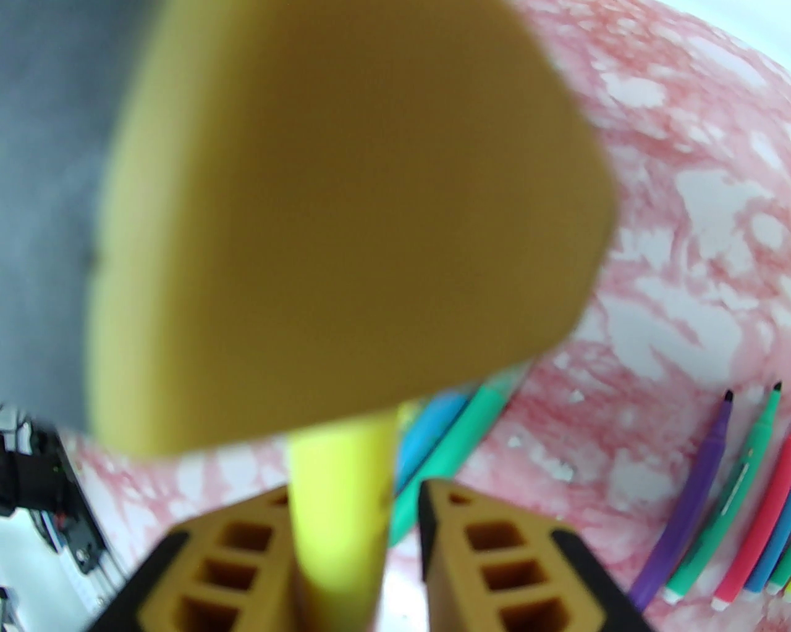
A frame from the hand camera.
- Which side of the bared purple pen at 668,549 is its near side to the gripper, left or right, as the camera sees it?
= left
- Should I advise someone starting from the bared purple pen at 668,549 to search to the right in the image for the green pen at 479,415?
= no
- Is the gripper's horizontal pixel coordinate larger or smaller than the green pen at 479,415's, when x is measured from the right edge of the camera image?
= larger
